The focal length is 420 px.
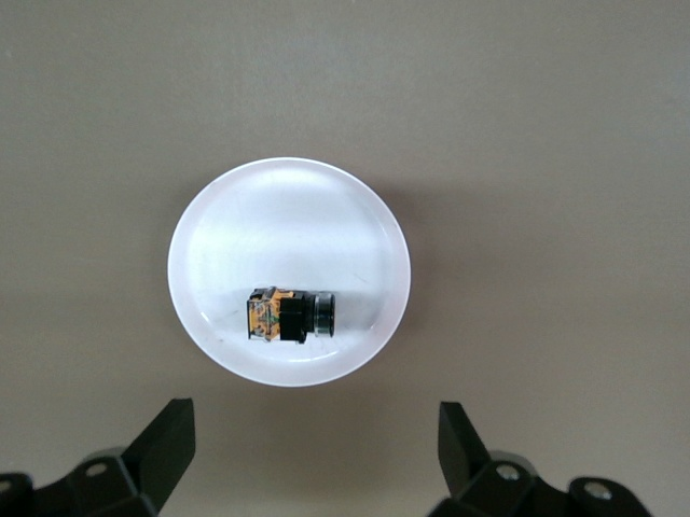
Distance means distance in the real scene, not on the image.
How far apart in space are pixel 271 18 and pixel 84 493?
29.5 cm

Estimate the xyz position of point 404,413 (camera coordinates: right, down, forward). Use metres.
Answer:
(0.052, 0.139, 0.378)

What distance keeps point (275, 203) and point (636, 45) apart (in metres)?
0.290

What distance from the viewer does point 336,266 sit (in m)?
0.338

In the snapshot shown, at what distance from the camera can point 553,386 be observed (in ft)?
1.231

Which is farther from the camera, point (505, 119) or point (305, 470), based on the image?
point (305, 470)

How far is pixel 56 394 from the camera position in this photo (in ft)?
1.183

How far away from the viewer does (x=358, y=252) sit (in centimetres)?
33.5

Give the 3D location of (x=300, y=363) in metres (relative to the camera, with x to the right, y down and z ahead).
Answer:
(-0.040, 0.088, 0.354)

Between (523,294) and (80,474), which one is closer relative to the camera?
(80,474)

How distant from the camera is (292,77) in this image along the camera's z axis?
300 millimetres

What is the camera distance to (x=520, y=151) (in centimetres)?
32.0

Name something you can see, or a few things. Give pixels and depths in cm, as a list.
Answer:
- orange switch [289,316]: 31.5 cm

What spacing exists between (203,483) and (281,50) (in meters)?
0.383

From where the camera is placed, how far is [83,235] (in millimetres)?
325

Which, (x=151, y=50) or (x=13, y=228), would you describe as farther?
(x=13, y=228)

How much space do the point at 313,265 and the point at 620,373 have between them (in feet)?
0.964

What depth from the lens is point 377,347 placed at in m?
0.339
